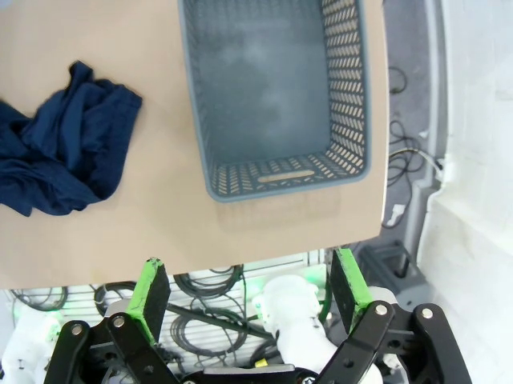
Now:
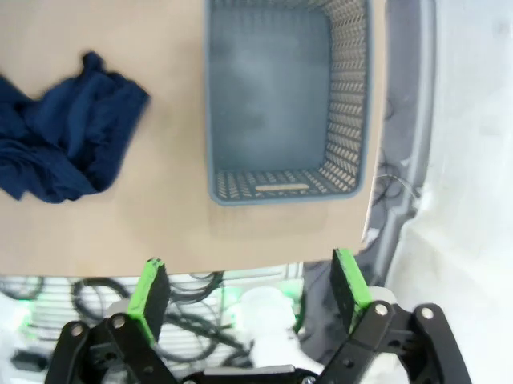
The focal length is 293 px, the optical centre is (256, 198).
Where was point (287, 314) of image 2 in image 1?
[311, 302]
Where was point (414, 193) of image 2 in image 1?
[436, 165]
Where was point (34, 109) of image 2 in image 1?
[29, 126]
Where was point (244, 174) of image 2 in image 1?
[247, 166]
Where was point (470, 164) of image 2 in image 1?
[489, 131]
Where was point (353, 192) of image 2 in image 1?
[361, 174]
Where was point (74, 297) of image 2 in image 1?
[97, 302]
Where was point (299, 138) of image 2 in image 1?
[301, 121]
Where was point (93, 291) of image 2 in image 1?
[116, 295]
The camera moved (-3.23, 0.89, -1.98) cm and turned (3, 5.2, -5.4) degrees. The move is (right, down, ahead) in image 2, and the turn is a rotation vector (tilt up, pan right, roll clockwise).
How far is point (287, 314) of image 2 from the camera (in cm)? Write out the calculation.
In image 1: (311, 302)
Lens distortion: too large to triangulate
Depth ≈ 72.2 cm
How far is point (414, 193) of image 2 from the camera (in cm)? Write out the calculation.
In image 1: (436, 165)
Lens distortion: too large to triangulate
Depth ≈ 164.4 cm
